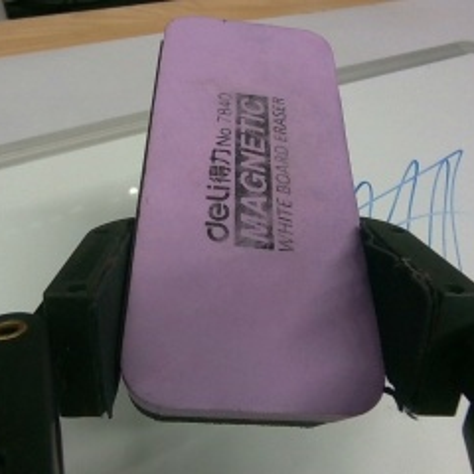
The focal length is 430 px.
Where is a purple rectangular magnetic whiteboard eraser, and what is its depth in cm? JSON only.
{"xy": [251, 346], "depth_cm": 8.3}
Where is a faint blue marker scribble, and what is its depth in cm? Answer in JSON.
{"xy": [413, 204], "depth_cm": 23.7}
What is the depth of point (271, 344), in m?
0.083
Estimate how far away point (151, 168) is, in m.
0.101
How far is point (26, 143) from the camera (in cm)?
23.3
